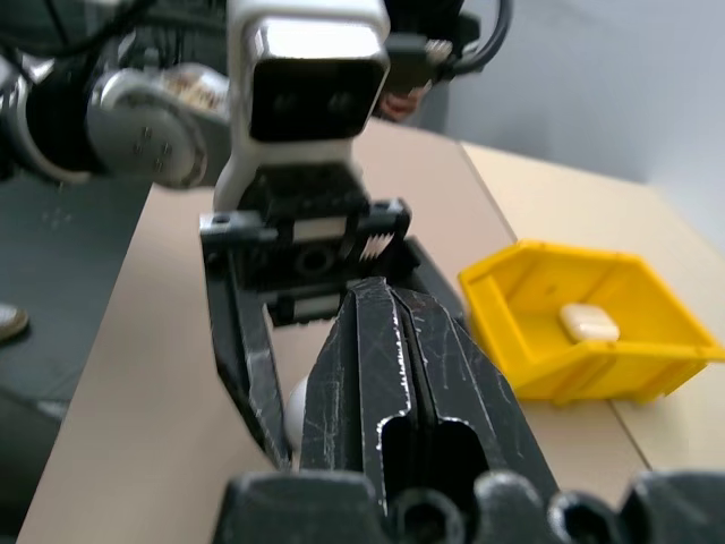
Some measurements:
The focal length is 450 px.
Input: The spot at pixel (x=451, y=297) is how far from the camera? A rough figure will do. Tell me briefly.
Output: About 16cm from the camera.
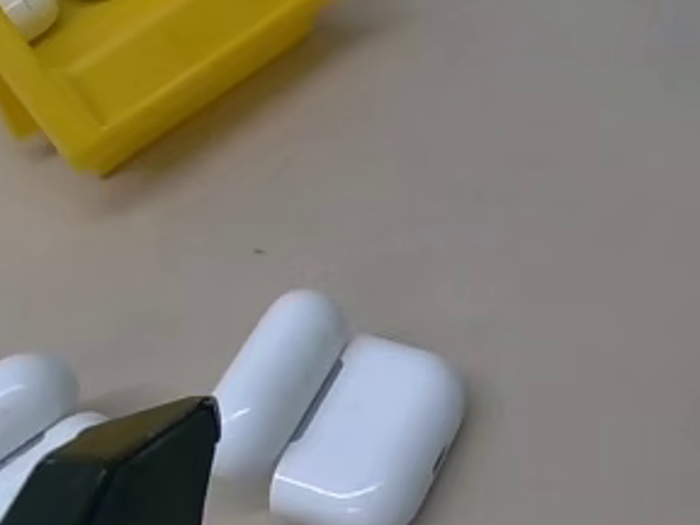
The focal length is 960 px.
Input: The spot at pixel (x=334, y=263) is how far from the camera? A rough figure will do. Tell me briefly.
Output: About 27cm from the camera.
